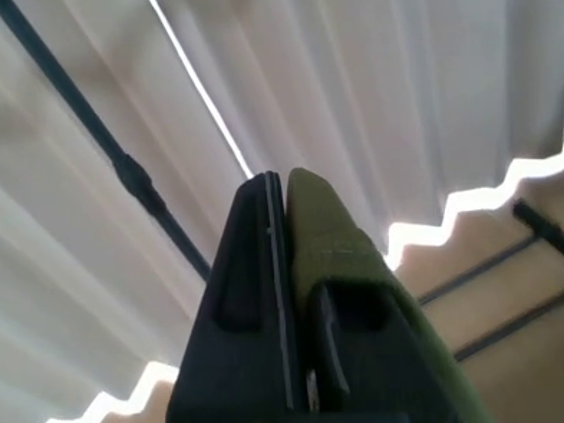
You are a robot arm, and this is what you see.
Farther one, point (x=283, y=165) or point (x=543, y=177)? point (x=543, y=177)
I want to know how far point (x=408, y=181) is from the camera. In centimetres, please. 118.9 centimetres
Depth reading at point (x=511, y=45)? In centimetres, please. 103.4 centimetres
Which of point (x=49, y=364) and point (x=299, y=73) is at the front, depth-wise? point (x=299, y=73)
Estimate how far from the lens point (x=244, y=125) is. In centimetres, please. 92.1 centimetres
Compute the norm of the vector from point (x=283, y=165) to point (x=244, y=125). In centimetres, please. 13.8 centimetres
